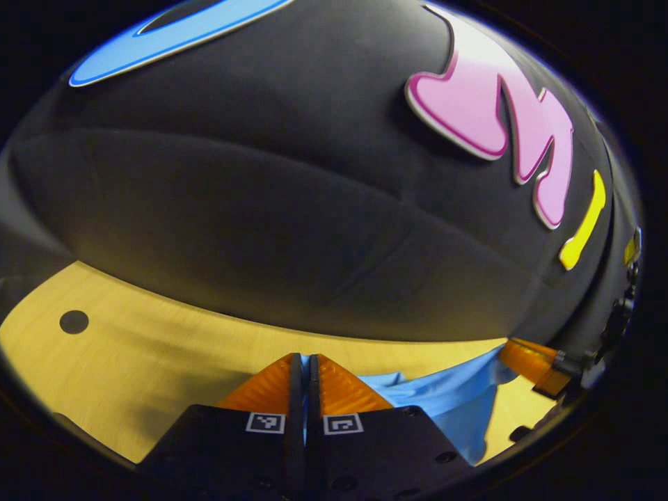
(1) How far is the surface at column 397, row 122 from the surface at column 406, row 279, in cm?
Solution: 16.9
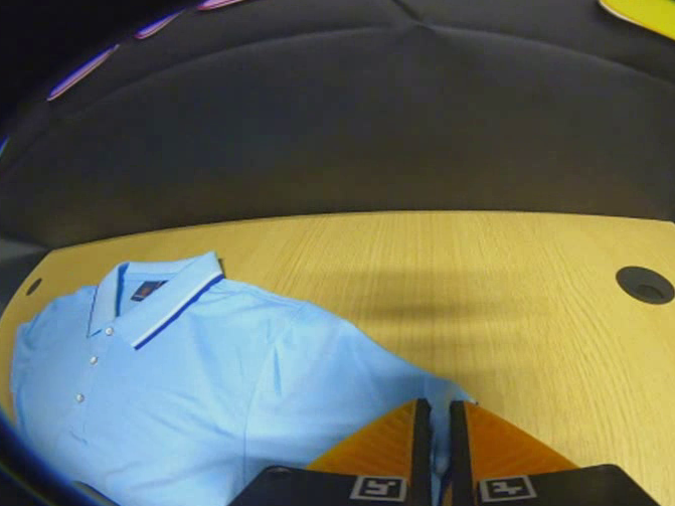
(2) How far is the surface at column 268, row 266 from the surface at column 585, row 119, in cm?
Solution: 32.4
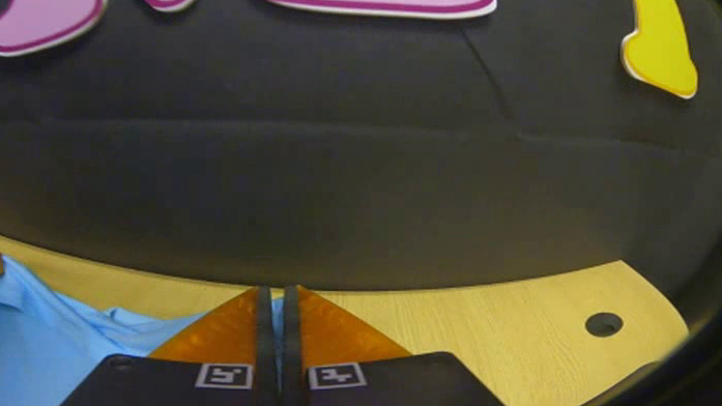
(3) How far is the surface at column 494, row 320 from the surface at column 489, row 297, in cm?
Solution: 4.9
